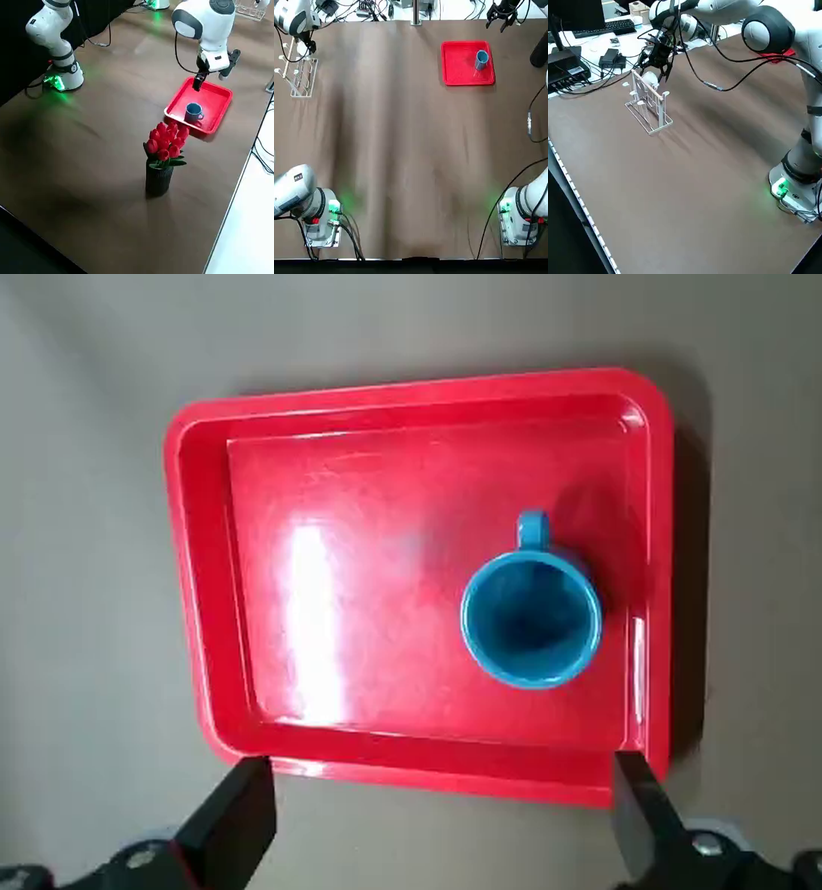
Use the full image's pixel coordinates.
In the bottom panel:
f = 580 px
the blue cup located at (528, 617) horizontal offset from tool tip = Right 4 cm
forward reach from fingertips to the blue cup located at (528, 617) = 22 cm
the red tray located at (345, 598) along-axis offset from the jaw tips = 26 cm
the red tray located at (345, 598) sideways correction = Left 9 cm
